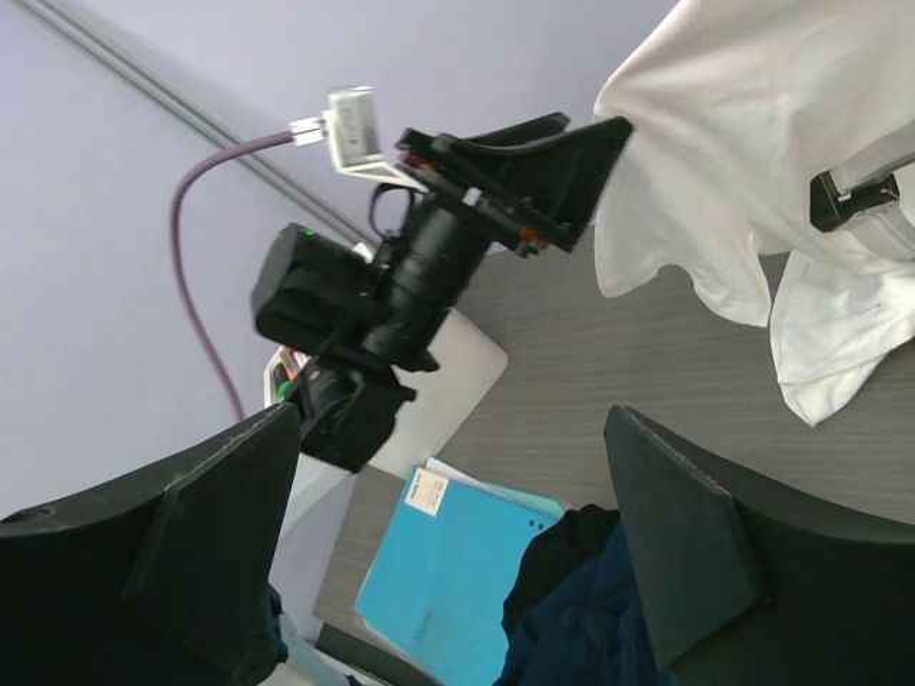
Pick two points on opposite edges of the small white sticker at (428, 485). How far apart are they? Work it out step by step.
Real span ≈ 5.8 cm
Opposite edges: (419, 509), (434, 473)
Span in pixels = √((434 − 419)² + (509 − 473)²) = 39 px
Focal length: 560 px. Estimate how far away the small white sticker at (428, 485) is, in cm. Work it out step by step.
Depth = focal length × real span / span in pixels = 560 × 5.8 / 39 = 83.3 cm
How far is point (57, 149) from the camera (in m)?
0.786
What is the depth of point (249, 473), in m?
0.112
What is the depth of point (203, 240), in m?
0.920
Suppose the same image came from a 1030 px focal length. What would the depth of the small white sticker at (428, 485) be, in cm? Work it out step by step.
Depth = focal length × real span / span in pixels = 1030 × 5.8 / 39 = 153.2 cm
